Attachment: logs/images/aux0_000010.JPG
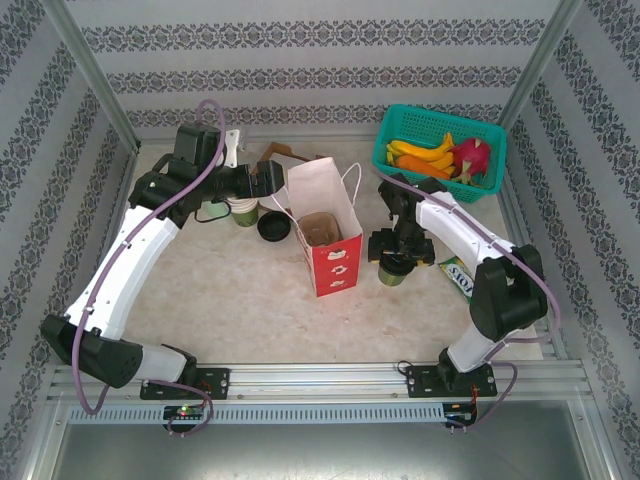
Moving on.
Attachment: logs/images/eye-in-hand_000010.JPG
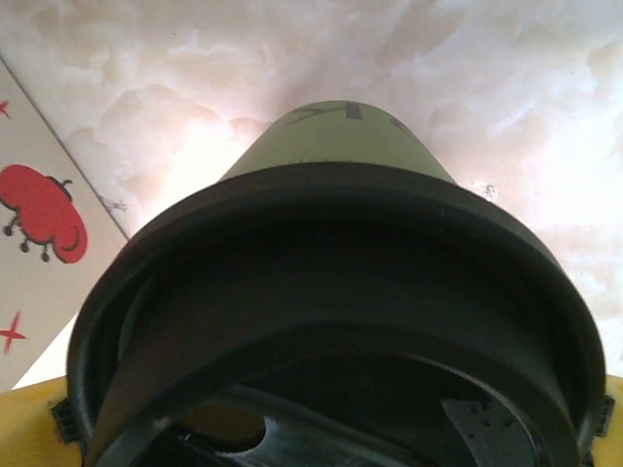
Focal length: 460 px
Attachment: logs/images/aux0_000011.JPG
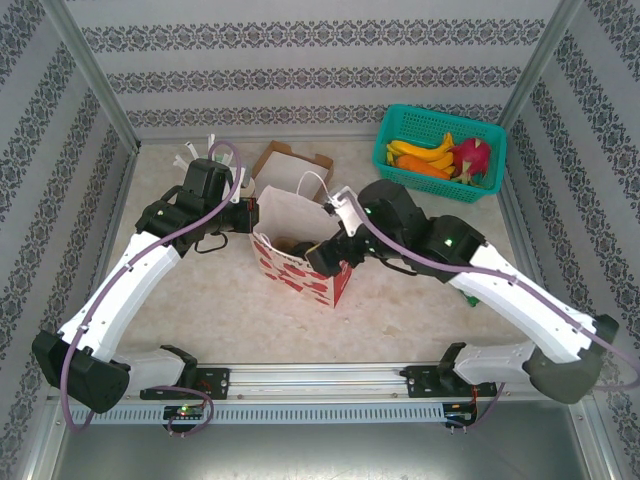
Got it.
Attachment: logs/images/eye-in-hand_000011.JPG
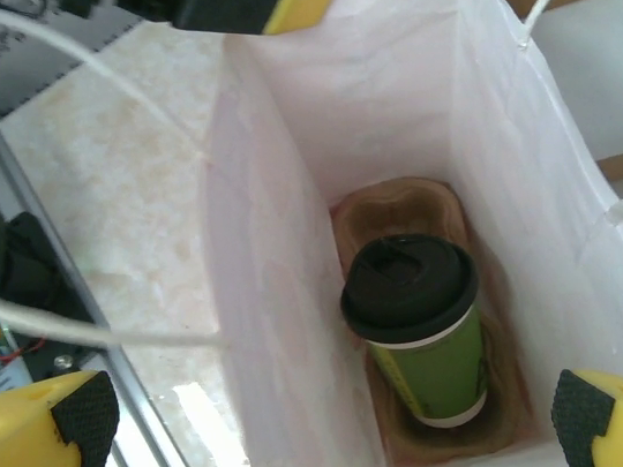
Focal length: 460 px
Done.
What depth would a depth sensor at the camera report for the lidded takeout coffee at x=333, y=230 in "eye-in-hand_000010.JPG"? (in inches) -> It's 2.5 inches away.
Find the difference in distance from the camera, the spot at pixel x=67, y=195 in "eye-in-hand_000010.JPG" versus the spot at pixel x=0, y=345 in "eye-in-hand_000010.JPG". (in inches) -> Roughly 1.5 inches.
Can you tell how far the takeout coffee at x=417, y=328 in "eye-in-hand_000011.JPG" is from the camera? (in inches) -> 10.1 inches from the camera.
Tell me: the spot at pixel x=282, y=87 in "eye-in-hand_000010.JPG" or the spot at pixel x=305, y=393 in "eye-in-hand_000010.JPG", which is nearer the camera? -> The spot at pixel x=305, y=393 in "eye-in-hand_000010.JPG" is nearer the lens.
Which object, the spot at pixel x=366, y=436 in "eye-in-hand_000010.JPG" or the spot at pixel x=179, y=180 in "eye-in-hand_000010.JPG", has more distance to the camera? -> It would be the spot at pixel x=179, y=180 in "eye-in-hand_000010.JPG".
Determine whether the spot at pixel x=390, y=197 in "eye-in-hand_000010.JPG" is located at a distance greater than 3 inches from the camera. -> No.
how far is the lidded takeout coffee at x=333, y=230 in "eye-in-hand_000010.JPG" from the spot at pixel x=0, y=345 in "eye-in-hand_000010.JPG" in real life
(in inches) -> Approximately 4.4 inches.
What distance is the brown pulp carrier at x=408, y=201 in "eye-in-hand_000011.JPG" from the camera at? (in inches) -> The brown pulp carrier at x=408, y=201 in "eye-in-hand_000011.JPG" sits about 15.0 inches away.
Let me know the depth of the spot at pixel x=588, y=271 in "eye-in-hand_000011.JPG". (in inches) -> Roughly 6.7 inches from the viewpoint.
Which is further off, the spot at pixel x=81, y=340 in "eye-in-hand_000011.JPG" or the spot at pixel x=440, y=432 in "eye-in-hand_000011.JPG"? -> The spot at pixel x=81, y=340 in "eye-in-hand_000011.JPG" is the farther one.
